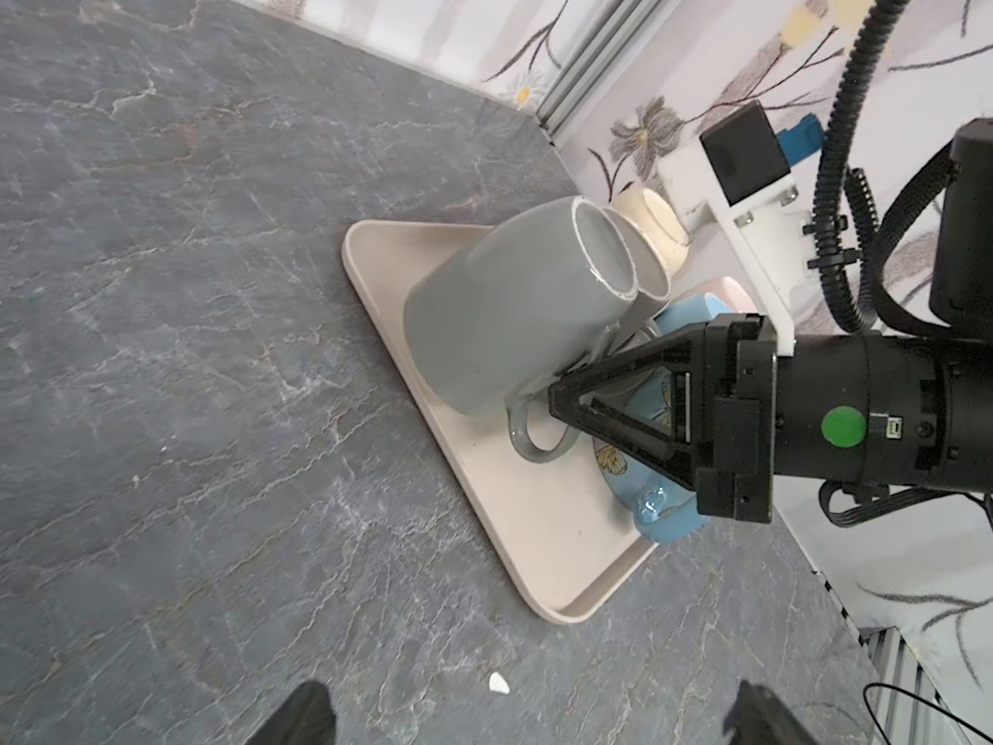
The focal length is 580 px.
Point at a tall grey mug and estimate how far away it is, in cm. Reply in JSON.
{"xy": [523, 305], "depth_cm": 26.6}
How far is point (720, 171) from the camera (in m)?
0.23
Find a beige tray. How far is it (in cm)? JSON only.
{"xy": [557, 523], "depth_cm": 36.7}
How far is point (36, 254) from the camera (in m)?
0.24
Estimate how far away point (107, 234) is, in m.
0.27
